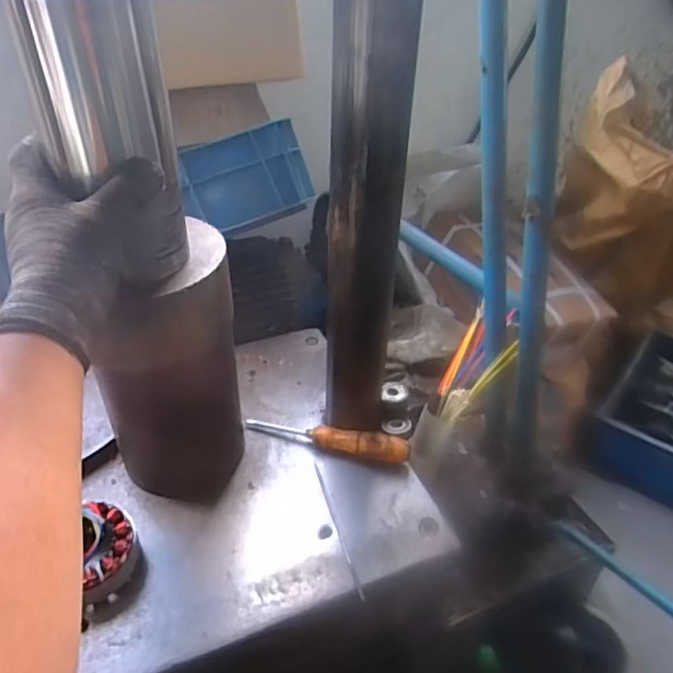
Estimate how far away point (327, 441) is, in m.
0.609
